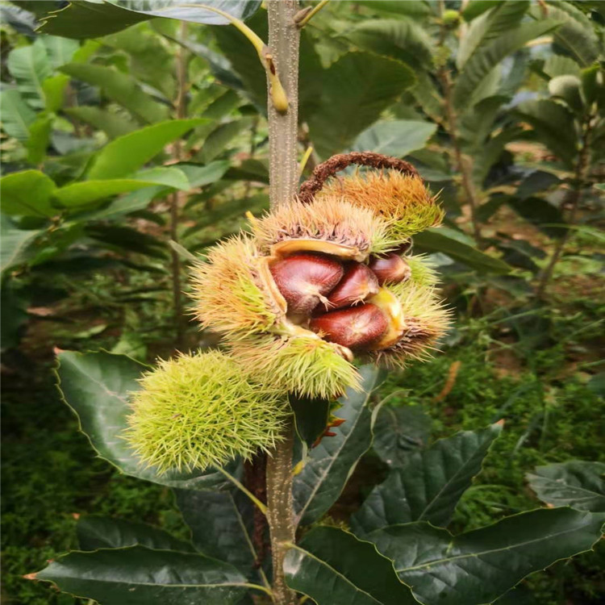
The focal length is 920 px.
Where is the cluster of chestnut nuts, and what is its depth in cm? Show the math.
Pixel: (340, 295)
Edge pixels: (277, 285), (406, 279)
Apparent size = √((406 - 277)² + (285 - 279)²) = 129 px
Real size ≈ 4.7 cm
Depth = focal length · real size / apparent size = 920 · 4.7 / 129 = 33.5 cm
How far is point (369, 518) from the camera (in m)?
0.47
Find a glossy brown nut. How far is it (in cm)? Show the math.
Pixel: (352, 326)
Edge pixels: (310, 327), (388, 324)
Apparent size = √((388 - 310)² + (327 - 324)²) = 78 px
Real size ≈ 2.8 cm
Depth = focal length · real size / apparent size = 920 · 2.8 / 78 = 33.0 cm
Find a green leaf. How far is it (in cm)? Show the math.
Pixel: (111, 410)
Edge pixels: (61, 351), (182, 488)
Apparent size = √((182 - 61)² + (488 - 351)²) = 183 px
Real size ≈ 8.7 cm
Depth = focal length · real size / apparent size = 920 · 8.7 / 183 = 43.7 cm
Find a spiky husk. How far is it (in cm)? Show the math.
Pixel: (202, 414)
Edge pixels: (129, 419), (285, 407)
Apparent size = √((285 - 129)² + (419 - 407)²) = 156 px
Real size ≈ 5.9 cm
Depth = focal length · real size / apparent size = 920 · 5.9 / 156 = 34.8 cm
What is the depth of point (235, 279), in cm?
33.0
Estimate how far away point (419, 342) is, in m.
0.34
